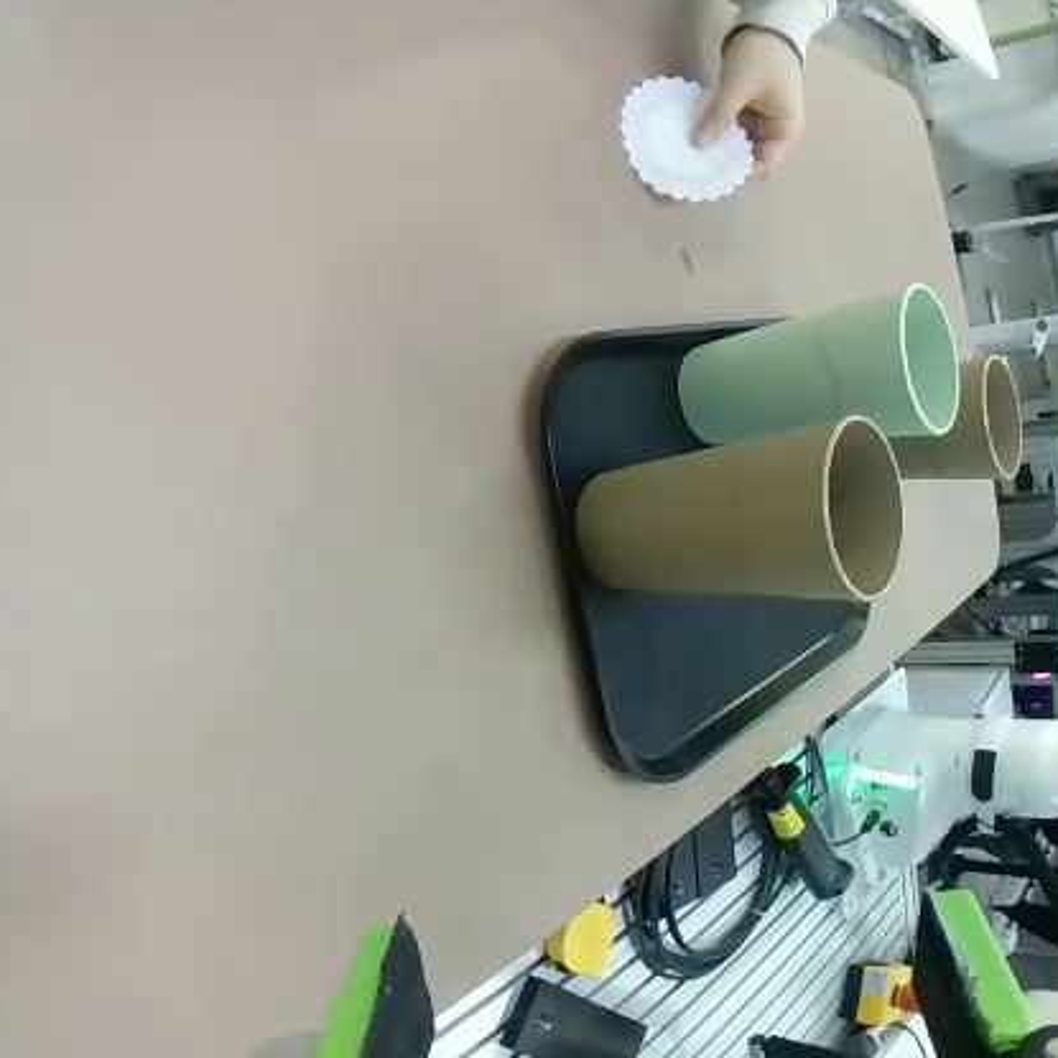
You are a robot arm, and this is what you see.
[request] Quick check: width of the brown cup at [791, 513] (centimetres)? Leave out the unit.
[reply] 7.0
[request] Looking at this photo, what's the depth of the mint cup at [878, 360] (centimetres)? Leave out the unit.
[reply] 47.2
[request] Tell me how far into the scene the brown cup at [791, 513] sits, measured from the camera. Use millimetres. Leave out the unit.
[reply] 399
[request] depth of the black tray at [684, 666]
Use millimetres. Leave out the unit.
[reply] 572
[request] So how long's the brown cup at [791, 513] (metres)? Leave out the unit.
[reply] 0.170
